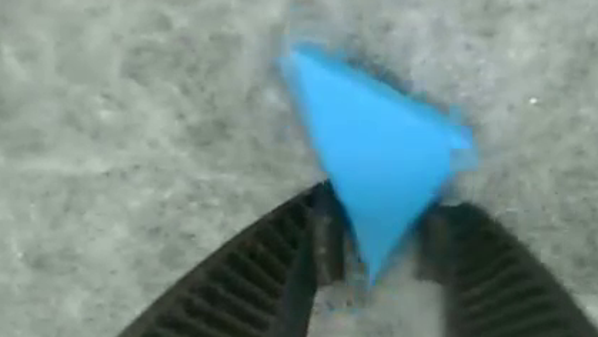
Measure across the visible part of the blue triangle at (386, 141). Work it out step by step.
Actual size ≈ 2.5 cm
Endpoints: (322, 168), (454, 113)
Size in pixels = √((454 − 322)² + (168 − 113)²) = 143 px
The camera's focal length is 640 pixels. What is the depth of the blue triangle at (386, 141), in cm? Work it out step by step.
Depth = focal length × actual size / size in pixels = 640 × 2.5 / 143 = 11.2 cm
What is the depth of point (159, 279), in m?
0.120
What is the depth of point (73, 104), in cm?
10.5
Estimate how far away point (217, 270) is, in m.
0.099
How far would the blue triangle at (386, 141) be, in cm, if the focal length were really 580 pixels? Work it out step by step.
Depth = focal length × actual size / size in pixels = 580 × 2.5 / 143 = 10.1 cm
